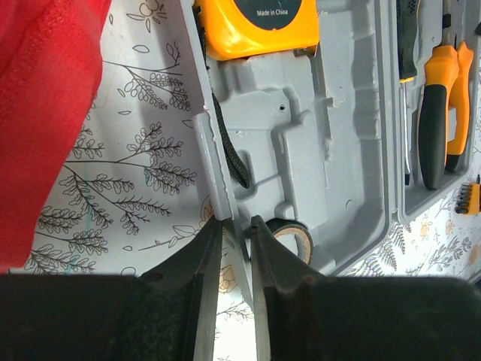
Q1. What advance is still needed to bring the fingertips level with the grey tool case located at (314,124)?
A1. 1.7 inches in the pointing direction.

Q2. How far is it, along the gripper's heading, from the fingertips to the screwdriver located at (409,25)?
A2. Looks like 4.5 inches.

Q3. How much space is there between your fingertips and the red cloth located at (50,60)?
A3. Roughly 3.9 inches.

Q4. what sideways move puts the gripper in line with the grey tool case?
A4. For the grey tool case: 1.7 inches right.

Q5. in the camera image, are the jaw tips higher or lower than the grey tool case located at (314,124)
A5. In the camera image, the jaw tips appear lower than the grey tool case located at (314,124).

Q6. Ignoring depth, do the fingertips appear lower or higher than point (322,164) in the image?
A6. The fingertips are lower in the image.

